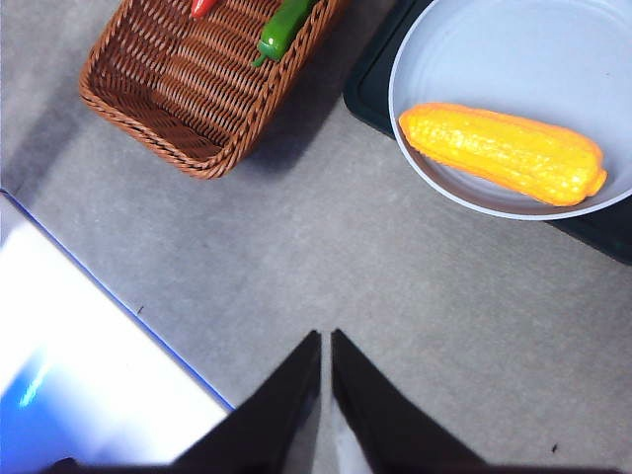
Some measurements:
measured distance the light-blue plate at (513, 50) to the corn at (504, 150): 4.2 inches
farther of the green pepper at (281, 30) and the spot at pixel (560, 228): the green pepper at (281, 30)
estimated 3D distance, the green pepper at (281, 30) to the brown wicker basket at (193, 83): 4.5 inches
the corn at (504, 150) observed depth: 11.1 inches
measured depth of the brown wicker basket at (193, 83): 16.9 inches
